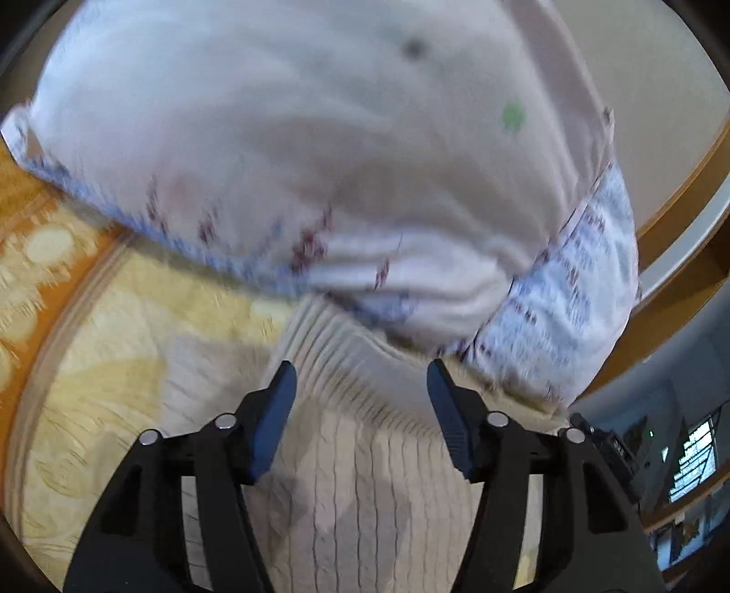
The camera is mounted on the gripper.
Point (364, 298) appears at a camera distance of 21.3 centimeters.
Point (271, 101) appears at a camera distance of 9.7 centimeters.
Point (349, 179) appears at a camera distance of 14.1 centimeters.
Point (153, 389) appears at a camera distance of 11.2 centimeters.
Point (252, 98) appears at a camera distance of 9.4 centimeters.
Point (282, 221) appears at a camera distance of 14.8 centimeters.
